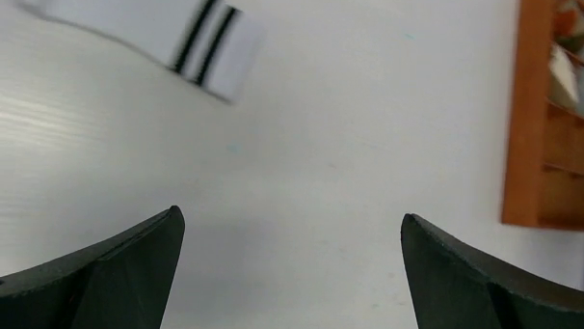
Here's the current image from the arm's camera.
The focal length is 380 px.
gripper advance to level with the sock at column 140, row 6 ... 0.182 m
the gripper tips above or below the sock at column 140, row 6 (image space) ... below
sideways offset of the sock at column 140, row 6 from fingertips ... left 0.117 m
